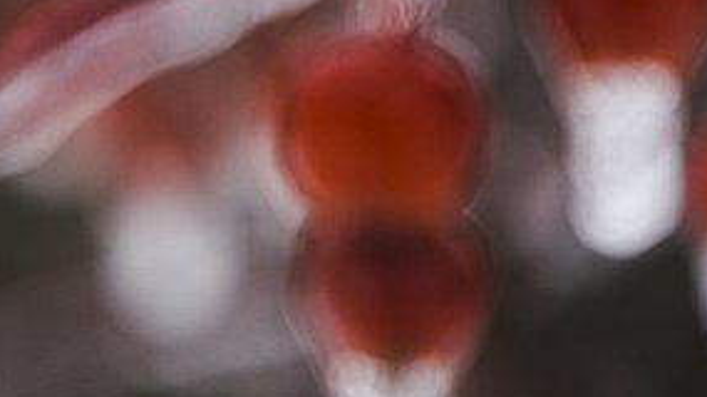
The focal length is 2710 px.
* **width (the cherry at <380, 127>) (cm):** 1
